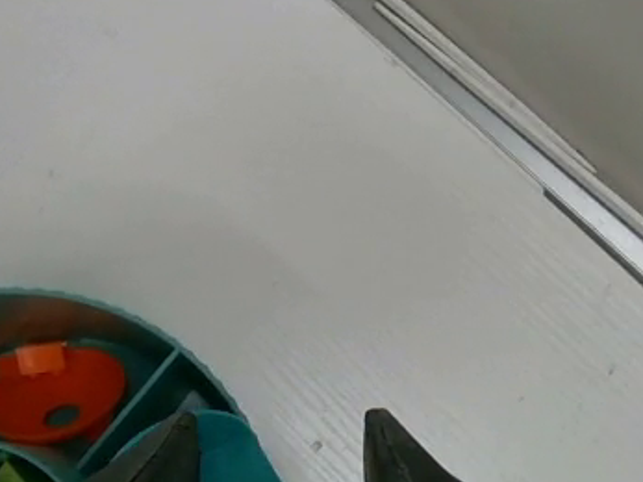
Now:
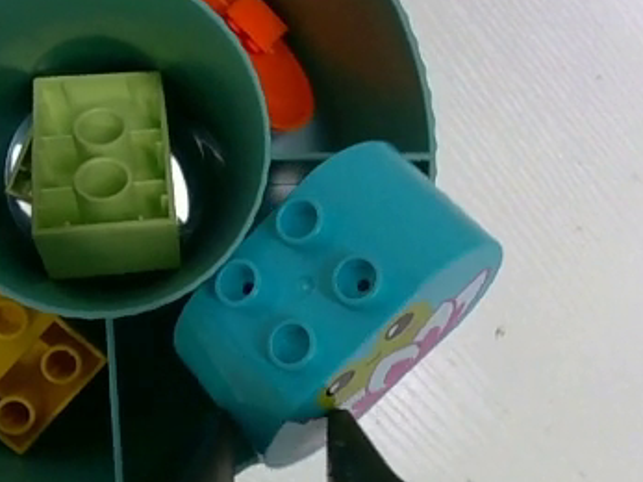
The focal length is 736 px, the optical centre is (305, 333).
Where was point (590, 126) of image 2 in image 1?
[519, 445]
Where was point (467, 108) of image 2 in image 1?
hidden
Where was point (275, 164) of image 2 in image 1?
out of view
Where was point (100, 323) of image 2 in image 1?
out of view
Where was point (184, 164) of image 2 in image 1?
out of view
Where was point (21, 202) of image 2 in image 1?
out of view
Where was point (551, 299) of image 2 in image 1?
out of view
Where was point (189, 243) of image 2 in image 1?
out of view
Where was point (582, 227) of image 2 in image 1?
out of view
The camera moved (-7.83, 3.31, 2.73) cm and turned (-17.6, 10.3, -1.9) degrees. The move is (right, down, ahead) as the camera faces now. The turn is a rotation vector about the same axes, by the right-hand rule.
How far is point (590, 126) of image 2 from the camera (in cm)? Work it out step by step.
Match in image 1: (519, 445)
Lens distortion: small
Without the rotation = (519, 445) rotated by (17.6, -10.3, 1.9) degrees = (380, 221)
Disparity in x = 380 - 590 = -210 px
Pixels from centre = 380 - 305 = 75 px
Depth = (focal length * move right - pixels from centre * move ahead) / disparity = (736 * (-7.83) - 75 * 2.73) / (-210) = (-5762.88 - 204.75) / (-210) = -5967.63 / (-210) = 28.4 cm
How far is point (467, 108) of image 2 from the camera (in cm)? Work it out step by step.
Match in image 1: hidden, so can't triangulate
Estimated depth ≈ 26.9 cm
